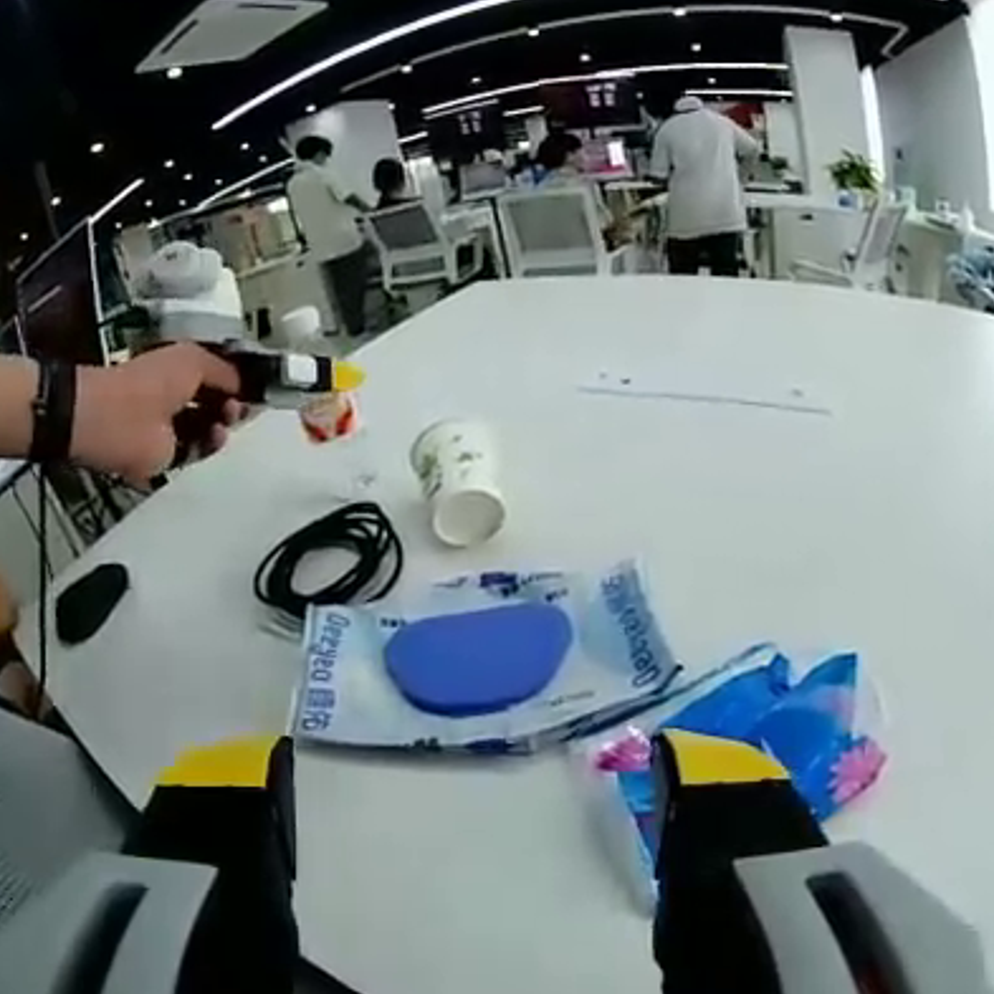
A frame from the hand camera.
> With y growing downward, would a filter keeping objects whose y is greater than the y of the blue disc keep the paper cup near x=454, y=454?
No.
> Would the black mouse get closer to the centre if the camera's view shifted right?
No.
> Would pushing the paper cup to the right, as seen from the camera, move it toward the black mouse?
No.
